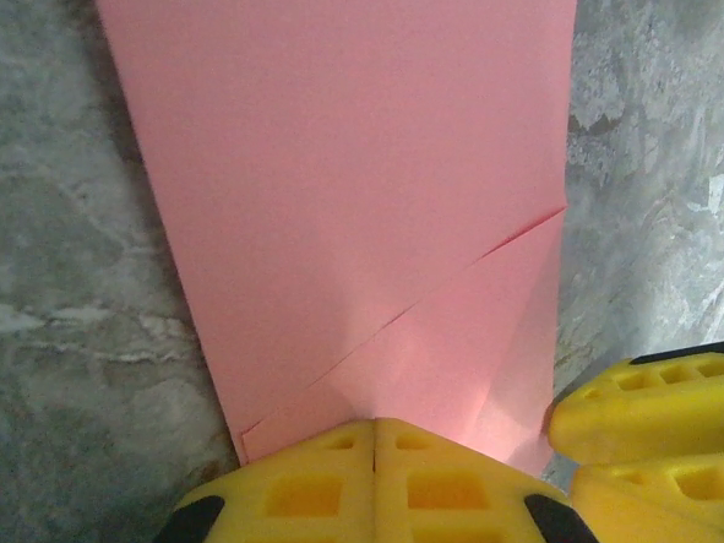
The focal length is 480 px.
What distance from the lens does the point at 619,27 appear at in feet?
0.393

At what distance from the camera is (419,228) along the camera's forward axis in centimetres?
8.8

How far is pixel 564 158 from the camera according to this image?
119 millimetres

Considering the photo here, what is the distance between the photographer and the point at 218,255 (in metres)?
0.062

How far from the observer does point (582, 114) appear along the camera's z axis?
11.9 cm

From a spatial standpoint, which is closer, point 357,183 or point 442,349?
point 357,183

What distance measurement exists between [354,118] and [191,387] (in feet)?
0.146

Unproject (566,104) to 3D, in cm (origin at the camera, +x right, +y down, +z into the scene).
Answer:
(4.8, -3.9, 11.2)

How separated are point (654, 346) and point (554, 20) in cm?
19.3

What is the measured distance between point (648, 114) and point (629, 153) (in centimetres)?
1.5

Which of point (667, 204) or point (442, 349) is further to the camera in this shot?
point (667, 204)

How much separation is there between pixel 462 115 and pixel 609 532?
0.347 feet

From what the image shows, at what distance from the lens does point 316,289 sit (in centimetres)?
7.5

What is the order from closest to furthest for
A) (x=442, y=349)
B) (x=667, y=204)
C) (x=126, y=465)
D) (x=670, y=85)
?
1. (x=126, y=465)
2. (x=442, y=349)
3. (x=670, y=85)
4. (x=667, y=204)

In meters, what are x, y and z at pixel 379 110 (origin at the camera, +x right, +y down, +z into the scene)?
(0.003, -0.025, 0.074)

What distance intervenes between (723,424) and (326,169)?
14.6cm

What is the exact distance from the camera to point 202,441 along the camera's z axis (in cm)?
6.8

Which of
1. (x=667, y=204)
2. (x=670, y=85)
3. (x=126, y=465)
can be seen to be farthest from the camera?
(x=667, y=204)

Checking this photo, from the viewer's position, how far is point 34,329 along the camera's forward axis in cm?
5.0

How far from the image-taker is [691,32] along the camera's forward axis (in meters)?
0.155

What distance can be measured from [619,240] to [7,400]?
16.7 cm

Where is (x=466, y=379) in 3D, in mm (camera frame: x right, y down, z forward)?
(25, 26, 114)
